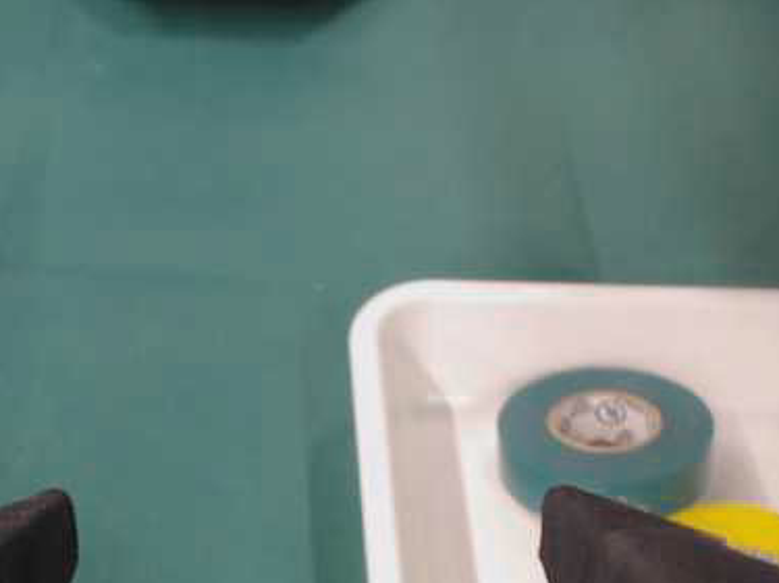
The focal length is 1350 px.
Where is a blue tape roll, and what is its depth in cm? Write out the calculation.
Location: (611, 432)
Edges: (499, 437), (711, 441)
Span in pixels = √((711 - 499)² + (441 - 437)²) = 212 px
True span ≈ 6.8 cm
Distance from the camera = focal length · true span / span in pixels = 1350 · 6.8 / 212 = 43.3 cm
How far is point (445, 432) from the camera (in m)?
0.47
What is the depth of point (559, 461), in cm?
43.2
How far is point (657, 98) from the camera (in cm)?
62.5
